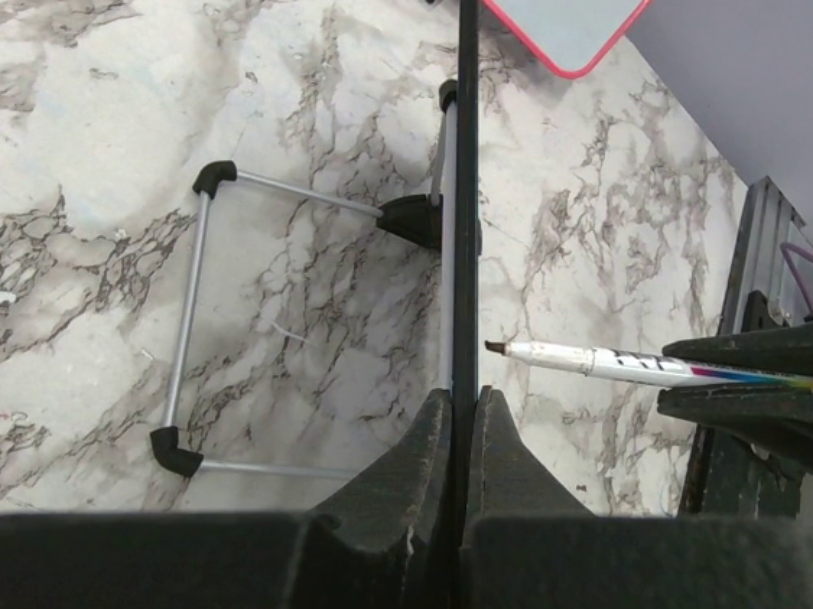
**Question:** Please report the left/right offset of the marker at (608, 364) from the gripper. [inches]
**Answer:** right 1.7 inches

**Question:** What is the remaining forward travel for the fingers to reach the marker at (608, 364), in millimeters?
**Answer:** approx. 39 millimeters

